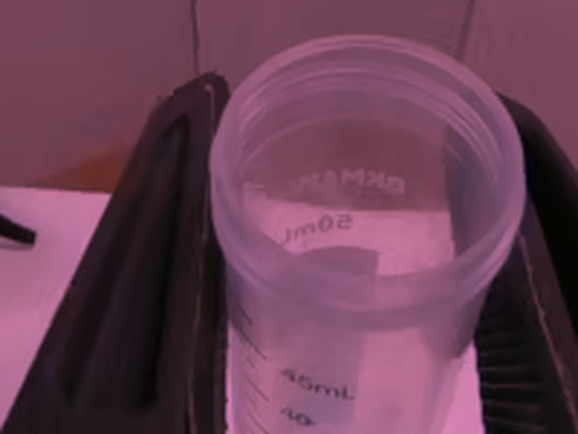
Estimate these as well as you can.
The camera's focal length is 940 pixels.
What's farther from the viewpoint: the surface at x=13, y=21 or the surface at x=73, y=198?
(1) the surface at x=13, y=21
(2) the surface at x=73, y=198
1
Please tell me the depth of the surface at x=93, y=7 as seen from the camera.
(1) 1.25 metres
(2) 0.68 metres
1
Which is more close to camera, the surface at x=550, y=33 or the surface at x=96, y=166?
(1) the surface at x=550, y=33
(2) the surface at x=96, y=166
1
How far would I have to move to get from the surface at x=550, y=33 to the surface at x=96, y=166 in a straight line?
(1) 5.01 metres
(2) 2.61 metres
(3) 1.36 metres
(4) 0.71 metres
4
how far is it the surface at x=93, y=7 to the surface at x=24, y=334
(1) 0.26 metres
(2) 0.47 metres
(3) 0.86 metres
3
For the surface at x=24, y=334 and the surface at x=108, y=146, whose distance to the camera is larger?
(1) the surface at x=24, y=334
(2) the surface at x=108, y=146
2
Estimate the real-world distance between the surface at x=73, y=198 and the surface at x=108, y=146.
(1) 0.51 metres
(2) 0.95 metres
2
